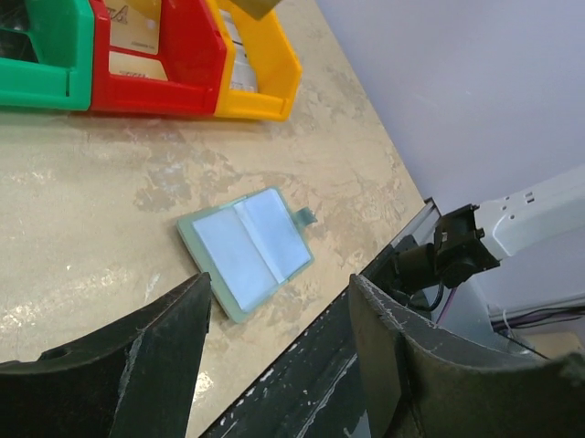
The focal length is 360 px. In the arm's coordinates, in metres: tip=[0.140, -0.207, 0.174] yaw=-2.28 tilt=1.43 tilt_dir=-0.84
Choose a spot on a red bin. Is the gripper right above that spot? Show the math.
Red bin: pixel (192, 46)
Going straight down, the gripper lands at: (128, 344)
Offset right in the picture ~ -0.022 m, ignoring height (the point only appears right of the landing spot because of the viewpoint)
Offset up in the picture ~ 0.274 m
Picture right, in the arm's axes = (cos(yaw), sin(yaw)) = (cos(-2.28), sin(-2.28)) = (-0.651, -0.759)
Picture up, in the arm's axes = (-sin(yaw), cos(yaw)) = (0.759, -0.651)
Move = offset right * picture right + offset up * picture up = -0.022 * (-0.651, -0.759) + 0.274 * (0.759, -0.651) = (0.222, -0.162) m
New position = tip + move = (0.140, -0.207) + (0.222, -0.162) = (0.362, -0.369) m
Length of the move = sqrt(0.222**2 + (-0.162)**2) = 0.275 m
Lined up (within 0.02 m)? 0.275 >= 0.02, so no
